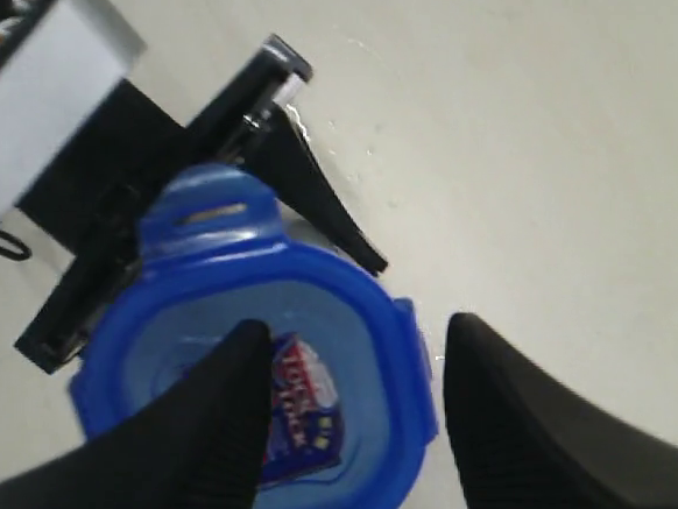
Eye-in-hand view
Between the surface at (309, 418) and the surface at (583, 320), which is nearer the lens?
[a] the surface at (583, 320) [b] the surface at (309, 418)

b

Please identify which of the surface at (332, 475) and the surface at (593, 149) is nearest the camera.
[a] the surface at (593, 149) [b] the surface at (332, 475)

b

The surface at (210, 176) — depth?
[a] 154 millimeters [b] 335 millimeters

a

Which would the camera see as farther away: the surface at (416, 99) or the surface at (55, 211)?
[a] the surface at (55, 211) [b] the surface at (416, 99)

b

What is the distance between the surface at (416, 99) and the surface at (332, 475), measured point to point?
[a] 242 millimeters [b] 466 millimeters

a

